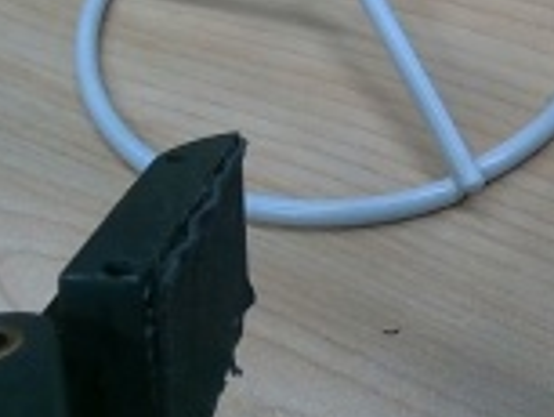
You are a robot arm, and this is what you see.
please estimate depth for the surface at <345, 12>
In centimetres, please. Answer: approx. 20.0 cm
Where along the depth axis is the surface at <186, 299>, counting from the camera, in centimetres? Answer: approx. 7.8 cm
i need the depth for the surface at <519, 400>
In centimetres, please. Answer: approx. 13.8 cm
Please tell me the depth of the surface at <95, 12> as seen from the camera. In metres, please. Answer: approx. 0.209 m
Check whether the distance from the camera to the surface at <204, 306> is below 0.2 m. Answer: yep
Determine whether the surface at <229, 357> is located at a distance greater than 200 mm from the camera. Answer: nope
